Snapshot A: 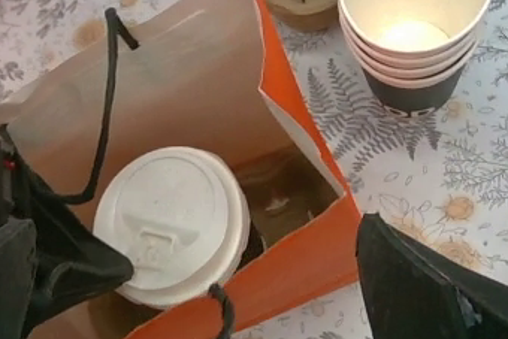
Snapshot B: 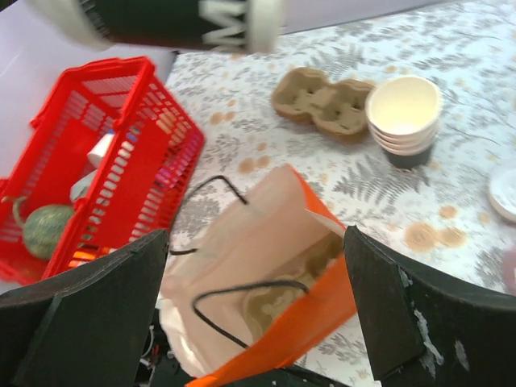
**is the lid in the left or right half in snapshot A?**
left

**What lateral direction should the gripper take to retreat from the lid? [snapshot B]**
left

